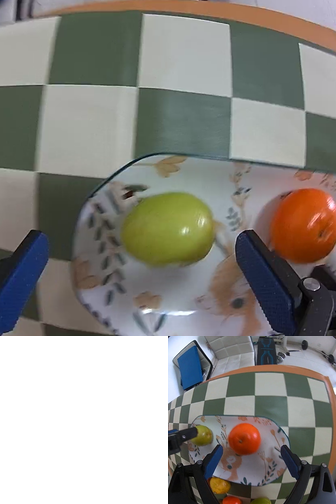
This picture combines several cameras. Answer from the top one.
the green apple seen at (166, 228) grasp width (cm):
6
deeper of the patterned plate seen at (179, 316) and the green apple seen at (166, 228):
patterned plate
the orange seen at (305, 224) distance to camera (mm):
146
